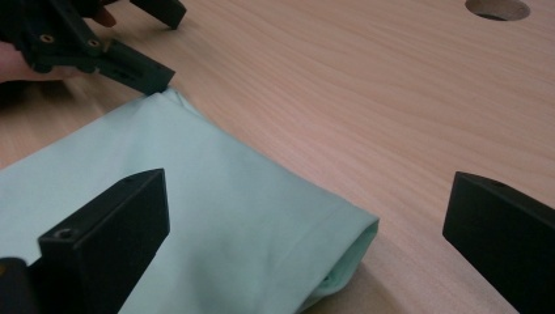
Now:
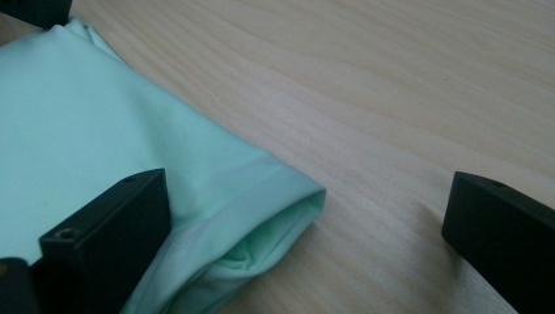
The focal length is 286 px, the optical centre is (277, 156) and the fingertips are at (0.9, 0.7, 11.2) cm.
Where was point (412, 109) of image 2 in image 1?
[452, 117]
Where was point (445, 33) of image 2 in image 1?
[470, 69]
